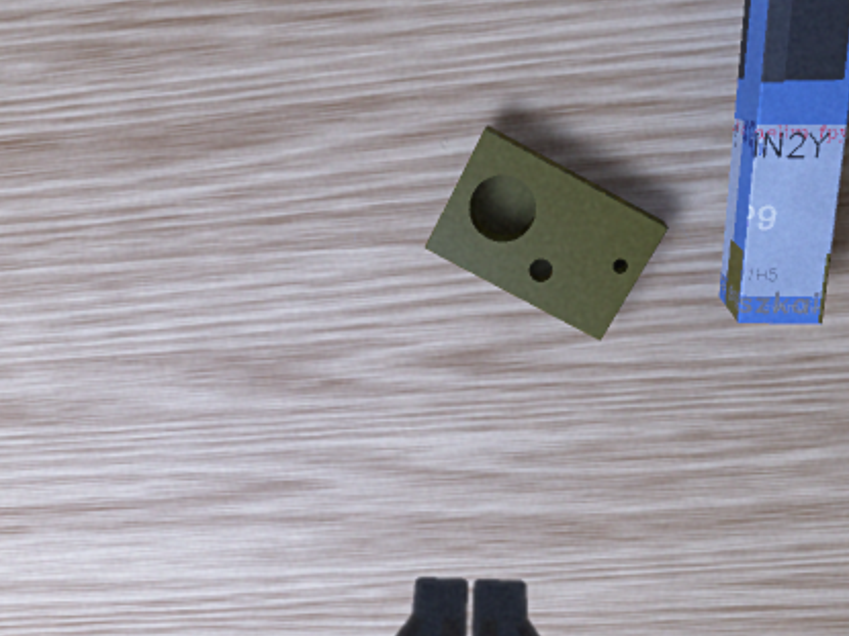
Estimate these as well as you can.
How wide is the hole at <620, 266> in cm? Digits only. 0.7
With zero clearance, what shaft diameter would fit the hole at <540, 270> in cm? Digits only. 1.0
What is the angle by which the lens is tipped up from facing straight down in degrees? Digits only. 17
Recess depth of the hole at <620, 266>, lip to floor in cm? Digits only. 1.1
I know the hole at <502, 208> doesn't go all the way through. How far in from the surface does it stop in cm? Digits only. 1.7
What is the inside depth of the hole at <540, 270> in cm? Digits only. 1.0
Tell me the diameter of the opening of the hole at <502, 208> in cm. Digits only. 2.8
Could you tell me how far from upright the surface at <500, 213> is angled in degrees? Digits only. 90
